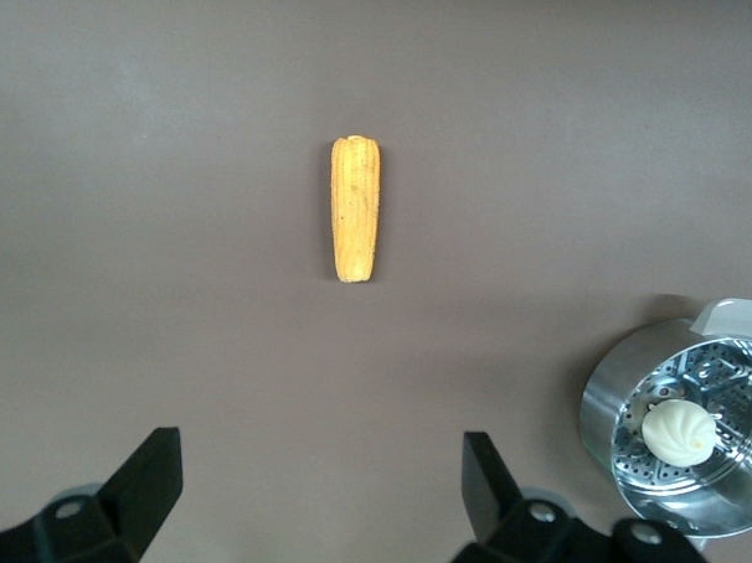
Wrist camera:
the corn forward separation from fingertips along the approach axis: 35 cm
the corn left or right of hand: right
up-down alignment to the corn, tool frame: 8 cm up
